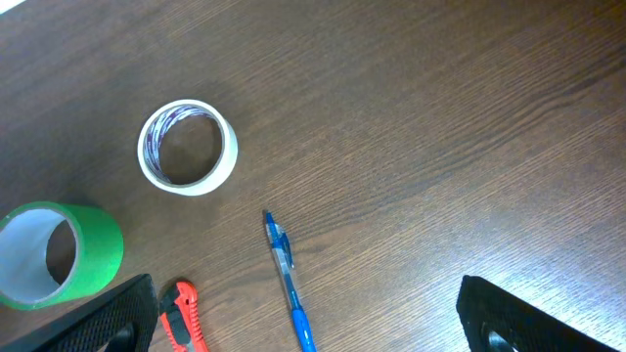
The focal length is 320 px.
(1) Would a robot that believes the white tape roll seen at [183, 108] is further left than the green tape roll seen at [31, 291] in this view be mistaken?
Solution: yes
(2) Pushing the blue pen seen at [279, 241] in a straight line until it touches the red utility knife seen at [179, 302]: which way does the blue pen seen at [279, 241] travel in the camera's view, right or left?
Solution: left
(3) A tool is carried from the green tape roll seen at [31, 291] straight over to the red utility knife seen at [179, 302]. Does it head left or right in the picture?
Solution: right
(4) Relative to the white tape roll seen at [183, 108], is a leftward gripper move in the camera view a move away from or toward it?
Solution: toward
